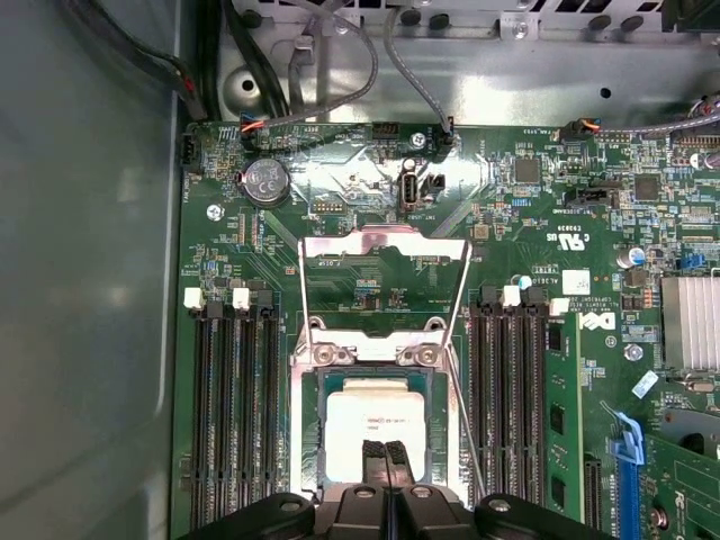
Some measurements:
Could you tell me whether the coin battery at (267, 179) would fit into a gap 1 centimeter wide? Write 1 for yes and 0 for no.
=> 0
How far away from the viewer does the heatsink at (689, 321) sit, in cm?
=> approx. 20 centimeters
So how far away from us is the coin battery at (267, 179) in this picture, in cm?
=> approx. 20 centimeters
